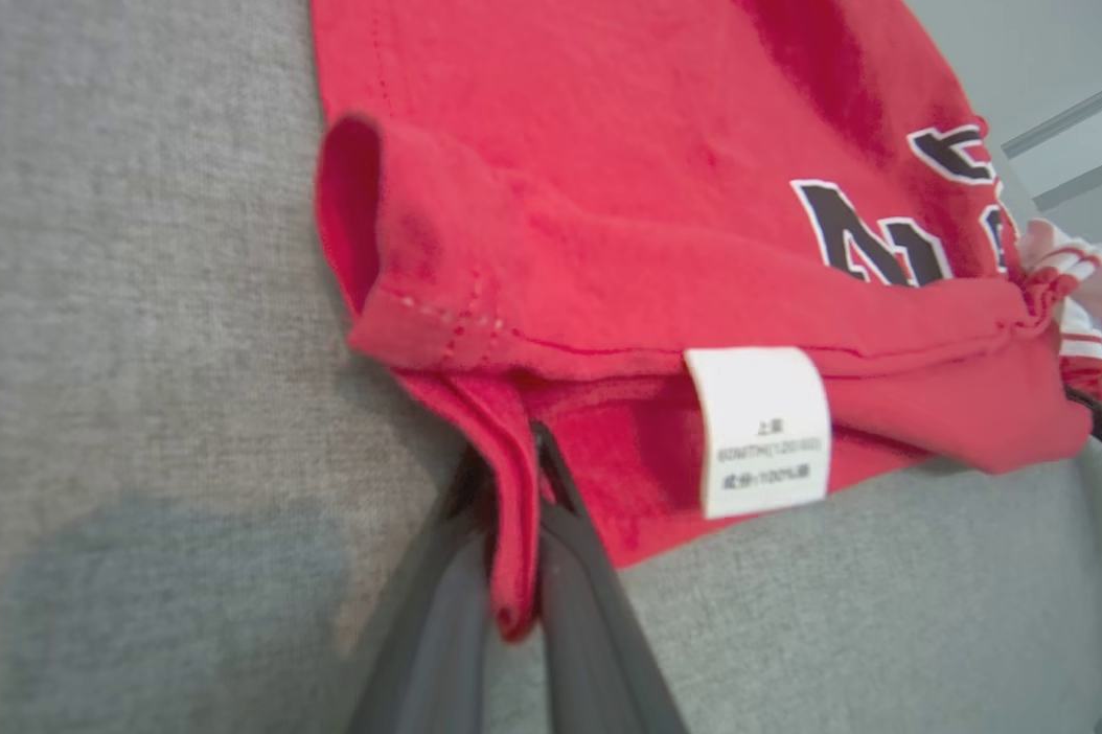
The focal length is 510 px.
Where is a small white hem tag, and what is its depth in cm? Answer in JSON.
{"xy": [758, 382], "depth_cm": 9.3}
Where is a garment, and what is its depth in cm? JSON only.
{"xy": [642, 178], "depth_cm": 12.7}
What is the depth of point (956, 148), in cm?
18.6
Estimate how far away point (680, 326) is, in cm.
9.6
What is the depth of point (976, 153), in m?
0.186
